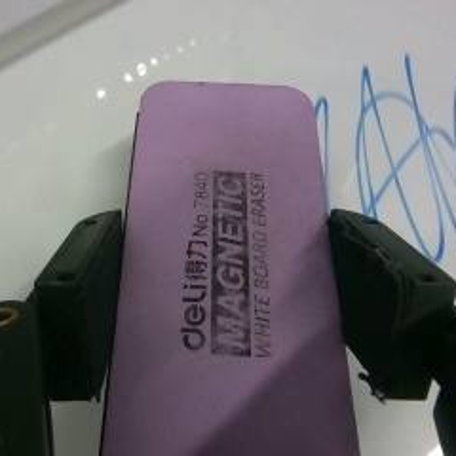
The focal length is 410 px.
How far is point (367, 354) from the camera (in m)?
0.077
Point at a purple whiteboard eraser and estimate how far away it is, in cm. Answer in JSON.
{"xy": [228, 384], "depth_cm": 7.7}
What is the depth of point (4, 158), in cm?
15.3
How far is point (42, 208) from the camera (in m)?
0.144
